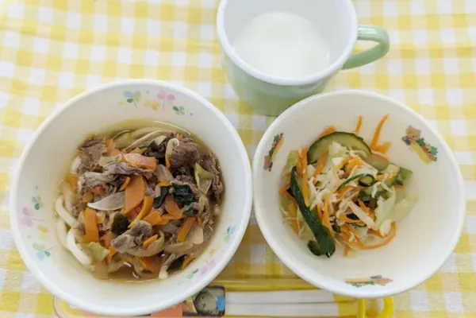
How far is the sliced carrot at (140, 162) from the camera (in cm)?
38.3
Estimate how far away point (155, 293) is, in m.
0.37
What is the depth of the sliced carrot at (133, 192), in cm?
37.6
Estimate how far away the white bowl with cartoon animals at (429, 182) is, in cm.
38.6
